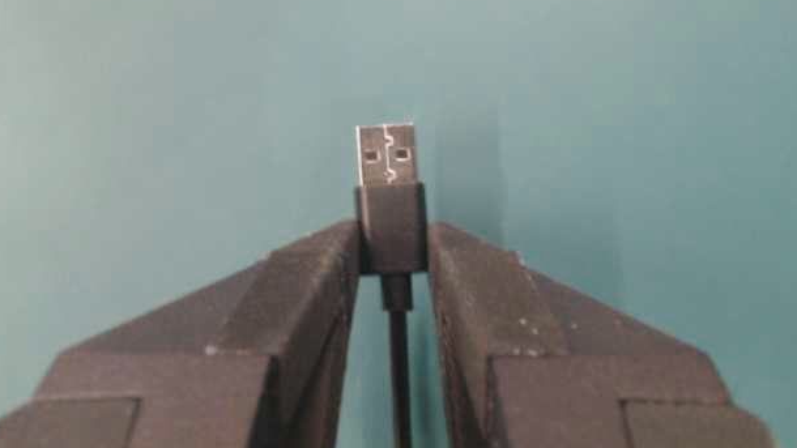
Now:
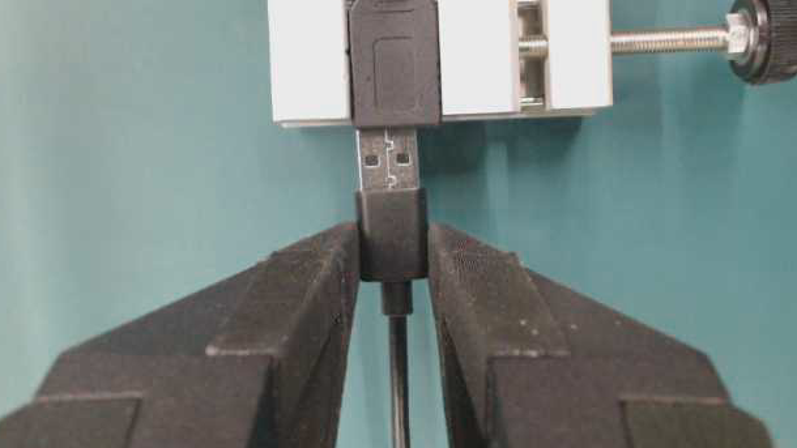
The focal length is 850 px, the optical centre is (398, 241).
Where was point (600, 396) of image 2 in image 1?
on the gripper
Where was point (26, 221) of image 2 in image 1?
out of view
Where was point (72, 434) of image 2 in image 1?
on the gripper
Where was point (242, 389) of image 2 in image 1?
on the gripper
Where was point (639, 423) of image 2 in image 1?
on the gripper
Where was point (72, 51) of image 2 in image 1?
out of view
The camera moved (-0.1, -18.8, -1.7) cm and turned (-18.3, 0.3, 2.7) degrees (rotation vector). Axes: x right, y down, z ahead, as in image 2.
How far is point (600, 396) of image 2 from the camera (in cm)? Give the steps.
Match in image 1: it moves with the camera, so can't triangulate
Estimated depth ≈ 7.9 cm
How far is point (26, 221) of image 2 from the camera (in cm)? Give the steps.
Match in image 1: out of view, so can't triangulate
Estimated depth ≈ 19.0 cm
